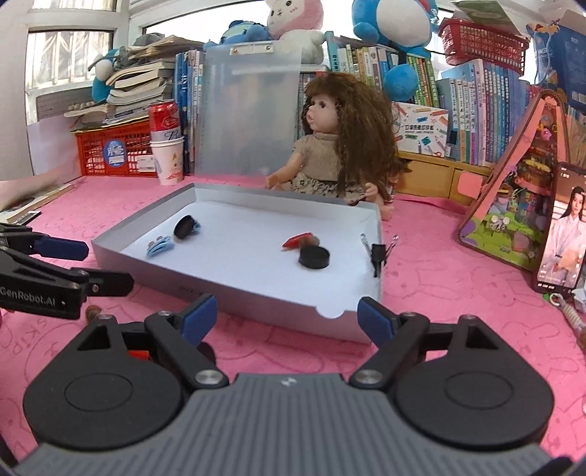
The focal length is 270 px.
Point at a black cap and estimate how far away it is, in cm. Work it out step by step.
Position in the image: (312, 256)
Opposite edges: (299, 255), (329, 259)
Apparent size = √((329 - 299)² + (259 - 255)²) = 30 px
Real size ≈ 3.2 cm
Distance from the camera = focal length × real size / apparent size = 270 × 3.2 / 30 = 28.8 cm
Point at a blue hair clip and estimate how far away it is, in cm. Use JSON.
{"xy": [161, 243], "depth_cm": 29.7}
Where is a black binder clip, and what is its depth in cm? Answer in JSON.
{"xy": [379, 253], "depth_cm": 25.8}
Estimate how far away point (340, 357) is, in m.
0.189
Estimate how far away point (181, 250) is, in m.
0.310
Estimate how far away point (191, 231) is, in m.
0.335
